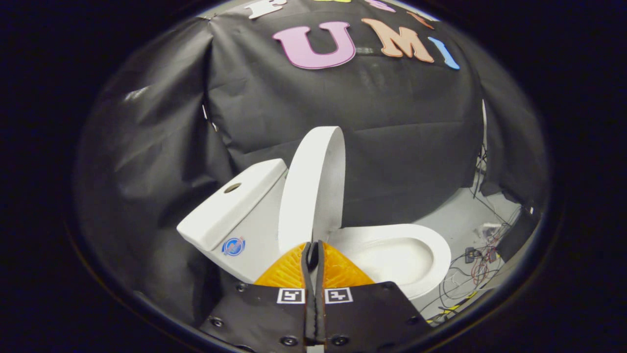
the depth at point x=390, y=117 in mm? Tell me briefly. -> The depth is 552 mm.
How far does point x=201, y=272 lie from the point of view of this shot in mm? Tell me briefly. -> It's about 295 mm away.
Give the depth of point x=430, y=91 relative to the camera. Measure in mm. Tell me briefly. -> Depth: 467 mm.
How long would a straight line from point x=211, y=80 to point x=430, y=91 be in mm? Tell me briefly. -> Around 982 mm.
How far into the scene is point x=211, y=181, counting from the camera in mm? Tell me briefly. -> About 456 mm.
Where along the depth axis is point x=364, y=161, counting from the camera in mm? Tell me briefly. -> Point x=364, y=161 sits about 651 mm away.
